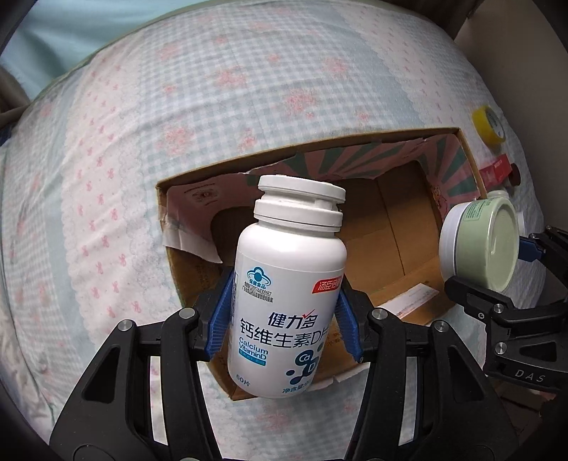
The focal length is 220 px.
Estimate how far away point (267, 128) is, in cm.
25.2
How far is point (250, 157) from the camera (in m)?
0.145
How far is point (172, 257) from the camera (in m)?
0.131
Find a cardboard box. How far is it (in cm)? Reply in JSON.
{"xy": [391, 226], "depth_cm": 24.9}
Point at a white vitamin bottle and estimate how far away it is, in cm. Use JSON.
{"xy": [290, 256], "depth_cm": 8.1}
